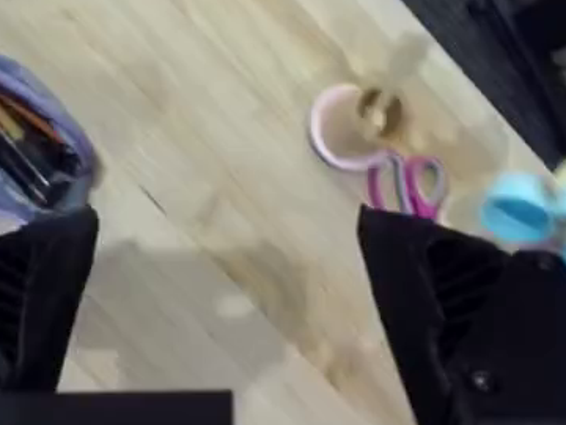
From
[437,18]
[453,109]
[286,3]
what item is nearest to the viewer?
[286,3]

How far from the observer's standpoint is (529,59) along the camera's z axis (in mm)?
1599

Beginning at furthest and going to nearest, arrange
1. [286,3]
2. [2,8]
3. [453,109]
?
[453,109], [286,3], [2,8]

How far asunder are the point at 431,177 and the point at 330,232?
0.116 m

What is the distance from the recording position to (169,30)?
497 millimetres

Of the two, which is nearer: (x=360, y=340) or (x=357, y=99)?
(x=357, y=99)

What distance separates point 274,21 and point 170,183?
0.182 m

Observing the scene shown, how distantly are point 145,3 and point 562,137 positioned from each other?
1514 mm

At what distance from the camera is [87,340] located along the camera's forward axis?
46.0 cm

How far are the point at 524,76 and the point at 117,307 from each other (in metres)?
1.515

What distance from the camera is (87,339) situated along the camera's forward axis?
0.460 meters

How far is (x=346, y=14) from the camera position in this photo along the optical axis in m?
0.554

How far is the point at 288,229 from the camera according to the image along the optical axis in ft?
1.708

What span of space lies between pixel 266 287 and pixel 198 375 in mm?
94

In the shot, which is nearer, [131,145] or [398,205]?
[131,145]

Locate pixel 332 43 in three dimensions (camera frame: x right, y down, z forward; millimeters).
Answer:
(46, -162, 547)

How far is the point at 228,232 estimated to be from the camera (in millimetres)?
503

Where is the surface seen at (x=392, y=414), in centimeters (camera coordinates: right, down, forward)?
(9.6, 18.1, 54.0)

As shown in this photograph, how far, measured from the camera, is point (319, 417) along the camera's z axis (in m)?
0.518

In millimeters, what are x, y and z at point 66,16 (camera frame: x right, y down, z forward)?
(-185, -168, 469)

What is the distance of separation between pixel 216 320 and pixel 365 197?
17.9 centimetres

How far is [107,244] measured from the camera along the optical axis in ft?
1.540

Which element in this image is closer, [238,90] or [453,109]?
[238,90]
